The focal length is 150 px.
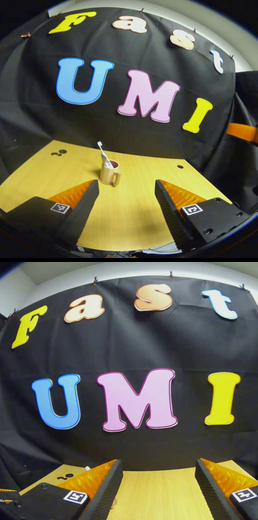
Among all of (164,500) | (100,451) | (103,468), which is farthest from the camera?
(100,451)

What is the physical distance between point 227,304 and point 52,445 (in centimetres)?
141.2

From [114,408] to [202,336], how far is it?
558 mm

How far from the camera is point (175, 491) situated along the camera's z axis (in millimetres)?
481

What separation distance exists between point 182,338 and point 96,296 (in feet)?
1.820

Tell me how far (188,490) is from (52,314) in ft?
4.113

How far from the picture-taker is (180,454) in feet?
2.049

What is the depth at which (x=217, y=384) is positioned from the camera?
1.877 ft

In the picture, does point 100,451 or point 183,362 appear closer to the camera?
point 183,362

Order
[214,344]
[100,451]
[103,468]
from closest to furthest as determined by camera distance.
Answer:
[103,468]
[214,344]
[100,451]

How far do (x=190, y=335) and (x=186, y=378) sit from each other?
237mm

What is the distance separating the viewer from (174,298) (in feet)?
1.950

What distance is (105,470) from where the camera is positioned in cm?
11.8

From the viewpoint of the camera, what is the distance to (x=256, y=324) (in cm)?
54.1

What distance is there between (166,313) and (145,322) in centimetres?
12.1

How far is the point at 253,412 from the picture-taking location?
1.805ft

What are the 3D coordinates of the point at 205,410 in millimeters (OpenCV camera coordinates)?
(346, 99, 595)

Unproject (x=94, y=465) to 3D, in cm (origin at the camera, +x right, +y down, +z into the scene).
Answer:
(-22.2, 48.5, 73.2)

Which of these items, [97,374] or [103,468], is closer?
[103,468]

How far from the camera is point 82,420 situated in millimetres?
665

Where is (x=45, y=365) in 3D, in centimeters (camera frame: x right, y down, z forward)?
(-44.2, -15.0, 66.2)

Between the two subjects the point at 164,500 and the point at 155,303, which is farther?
the point at 155,303

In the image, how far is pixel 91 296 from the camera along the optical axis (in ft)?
2.148
